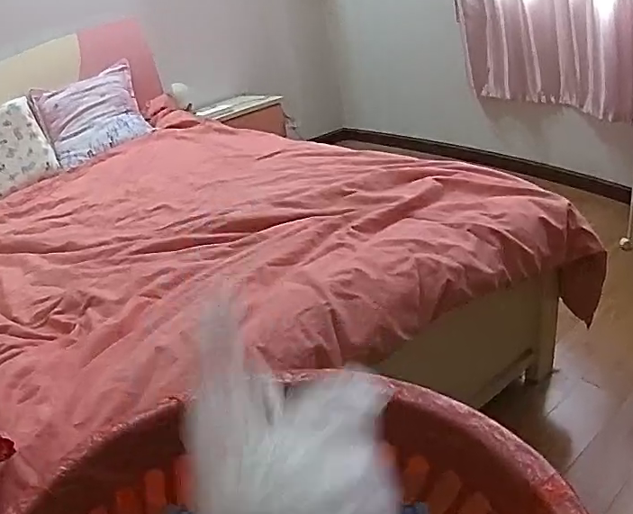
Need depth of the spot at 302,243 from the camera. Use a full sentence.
The spot at 302,243 sits 0.98 m from the camera.
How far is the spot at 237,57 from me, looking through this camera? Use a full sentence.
The spot at 237,57 appears at a camera distance of 2.85 m.
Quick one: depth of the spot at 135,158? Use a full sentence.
The distance from the camera to the spot at 135,158 is 1.93 m.
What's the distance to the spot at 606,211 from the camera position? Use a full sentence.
Along the camera's viewing axis, the spot at 606,211 is 2.07 m out.
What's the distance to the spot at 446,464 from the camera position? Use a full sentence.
From where the picture was taken, the spot at 446,464 is about 0.25 m away.
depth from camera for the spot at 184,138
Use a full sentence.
The camera sees the spot at 184,138 at a depth of 2.04 m.
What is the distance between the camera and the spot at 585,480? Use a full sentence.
Measured from the camera, the spot at 585,480 is 0.98 m away.
